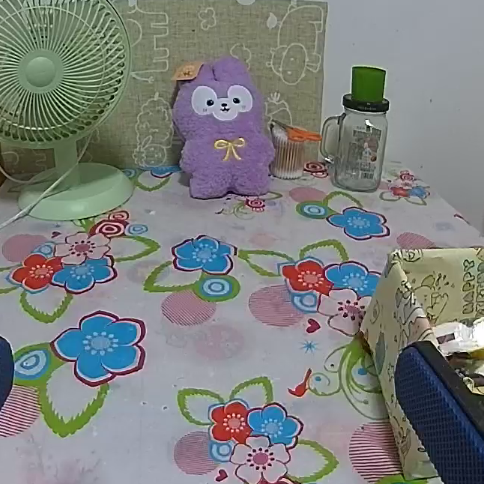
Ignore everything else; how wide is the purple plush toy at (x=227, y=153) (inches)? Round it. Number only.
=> 5
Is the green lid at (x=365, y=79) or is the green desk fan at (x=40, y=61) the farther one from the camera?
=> green lid
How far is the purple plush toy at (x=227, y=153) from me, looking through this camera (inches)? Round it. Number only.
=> 25
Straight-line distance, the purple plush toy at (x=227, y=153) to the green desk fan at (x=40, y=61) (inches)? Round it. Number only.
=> 11
